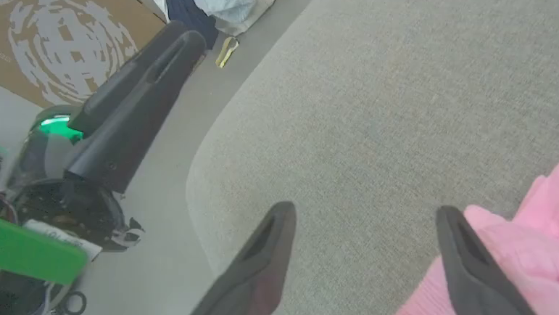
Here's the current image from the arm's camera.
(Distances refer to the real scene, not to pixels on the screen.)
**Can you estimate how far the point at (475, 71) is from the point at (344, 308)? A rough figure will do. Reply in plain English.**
From the point at (344, 308) to the point at (475, 71) it is 18 cm.

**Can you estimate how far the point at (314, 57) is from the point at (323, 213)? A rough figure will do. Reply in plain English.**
From the point at (323, 213) to the point at (314, 57) it is 19 cm.

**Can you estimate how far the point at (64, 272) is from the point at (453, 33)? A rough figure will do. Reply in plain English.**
From the point at (453, 33) to the point at (64, 272) it is 28 cm.

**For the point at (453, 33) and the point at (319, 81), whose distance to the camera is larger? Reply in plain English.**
From the camera's viewpoint, the farther of the point at (453, 33) and the point at (319, 81) is the point at (319, 81).

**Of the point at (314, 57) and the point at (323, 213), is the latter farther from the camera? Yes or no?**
no

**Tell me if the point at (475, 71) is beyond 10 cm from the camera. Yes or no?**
yes

